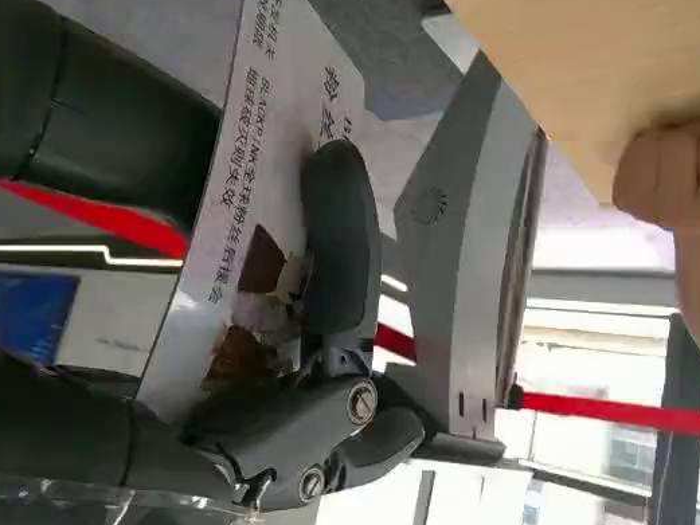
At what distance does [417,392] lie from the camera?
3.898ft

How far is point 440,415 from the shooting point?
114.1 cm

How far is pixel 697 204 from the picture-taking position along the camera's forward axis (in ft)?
1.204

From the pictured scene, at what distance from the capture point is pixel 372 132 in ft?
7.177

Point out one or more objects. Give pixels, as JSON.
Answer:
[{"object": "card", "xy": [254, 189]}]

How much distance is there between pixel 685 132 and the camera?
36.9cm

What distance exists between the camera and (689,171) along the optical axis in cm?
36.6
